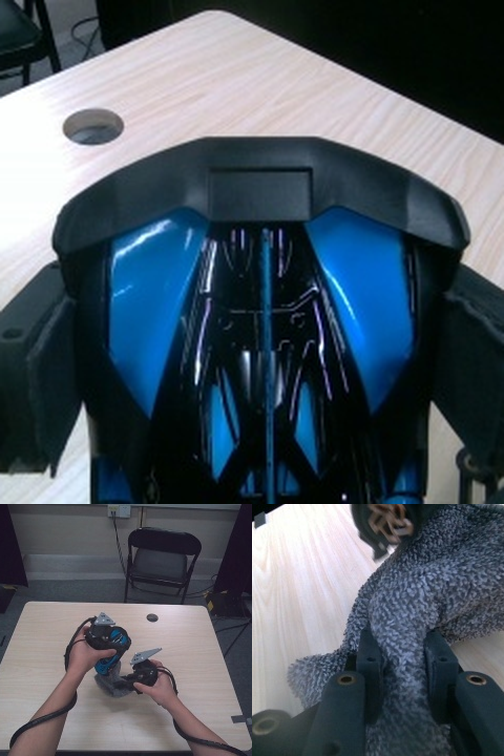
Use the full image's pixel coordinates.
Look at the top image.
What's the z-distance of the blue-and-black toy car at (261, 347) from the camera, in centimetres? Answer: ~7.3 centimetres
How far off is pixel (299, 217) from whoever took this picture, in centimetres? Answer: ~7.4 centimetres
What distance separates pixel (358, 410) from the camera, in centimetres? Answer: ~7.5 centimetres
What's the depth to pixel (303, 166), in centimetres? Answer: ~7.4 centimetres
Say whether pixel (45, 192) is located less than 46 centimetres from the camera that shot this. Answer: Yes
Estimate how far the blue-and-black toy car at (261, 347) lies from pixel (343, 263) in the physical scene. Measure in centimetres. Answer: ~1.9 centimetres
